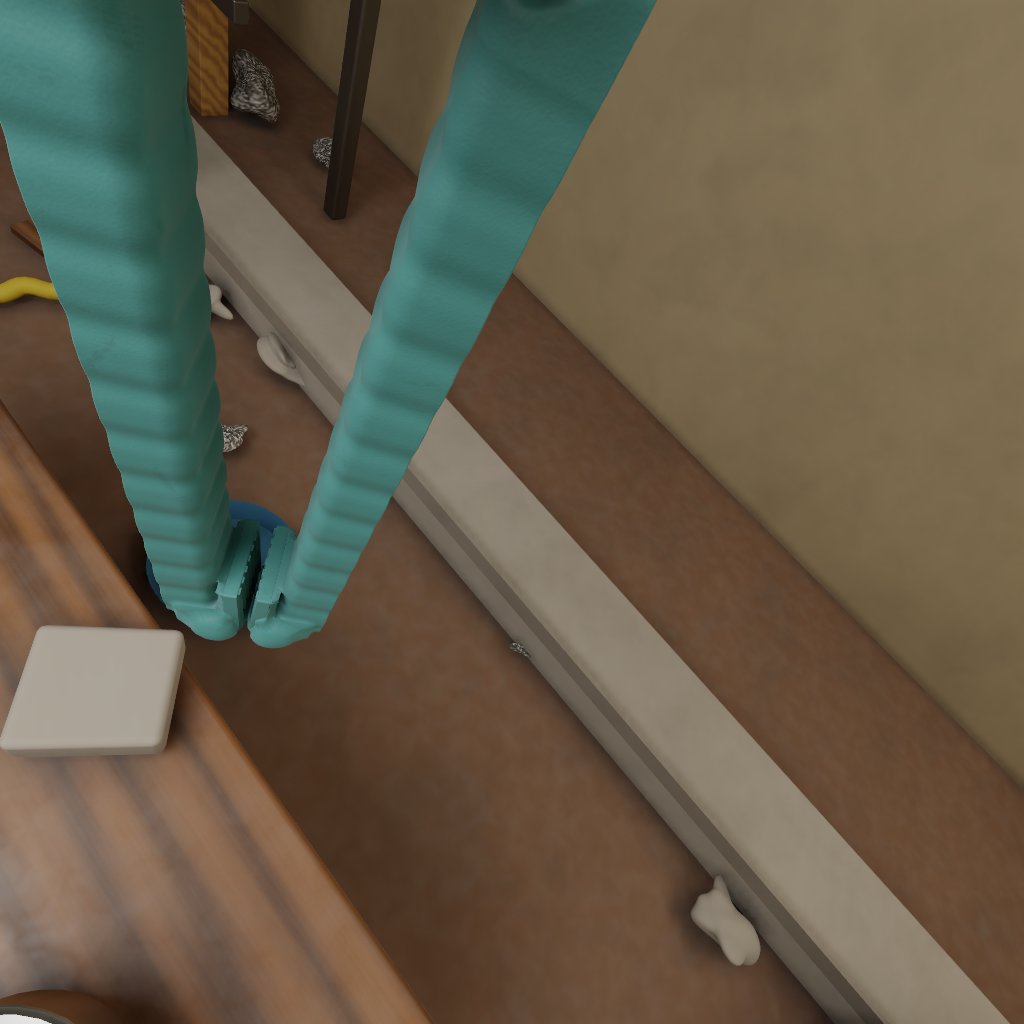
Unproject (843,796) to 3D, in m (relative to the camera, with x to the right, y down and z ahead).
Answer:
(0.875, 0.751, 1.558)

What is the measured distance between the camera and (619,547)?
1.731 meters

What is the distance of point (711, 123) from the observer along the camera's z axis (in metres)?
1.600

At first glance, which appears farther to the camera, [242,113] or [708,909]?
[242,113]

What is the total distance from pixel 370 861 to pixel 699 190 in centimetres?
186.2

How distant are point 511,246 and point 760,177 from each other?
181.6cm

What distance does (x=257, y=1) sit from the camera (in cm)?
257.1

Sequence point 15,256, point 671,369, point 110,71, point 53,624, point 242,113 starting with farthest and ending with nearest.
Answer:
point 242,113
point 671,369
point 15,256
point 53,624
point 110,71

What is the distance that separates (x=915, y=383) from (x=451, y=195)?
181.4 centimetres

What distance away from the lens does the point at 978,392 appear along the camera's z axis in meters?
1.464

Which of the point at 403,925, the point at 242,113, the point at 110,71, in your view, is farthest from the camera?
the point at 242,113

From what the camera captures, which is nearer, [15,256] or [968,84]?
[968,84]

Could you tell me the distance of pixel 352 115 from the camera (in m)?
1.775

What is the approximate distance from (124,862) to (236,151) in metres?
2.271

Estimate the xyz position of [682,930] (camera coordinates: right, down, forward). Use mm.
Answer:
(355, 872, 1229)

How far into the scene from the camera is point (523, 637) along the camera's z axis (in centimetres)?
139.4

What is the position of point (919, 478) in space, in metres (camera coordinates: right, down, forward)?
(1.131, -0.093, 1.637)

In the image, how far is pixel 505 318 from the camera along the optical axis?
211.1cm

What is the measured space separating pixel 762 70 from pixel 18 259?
1.930 meters

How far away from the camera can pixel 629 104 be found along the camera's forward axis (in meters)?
1.721

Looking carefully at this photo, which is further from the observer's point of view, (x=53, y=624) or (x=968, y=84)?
(x=968, y=84)

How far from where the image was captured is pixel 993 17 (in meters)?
1.182

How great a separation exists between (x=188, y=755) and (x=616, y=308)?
6.149 ft
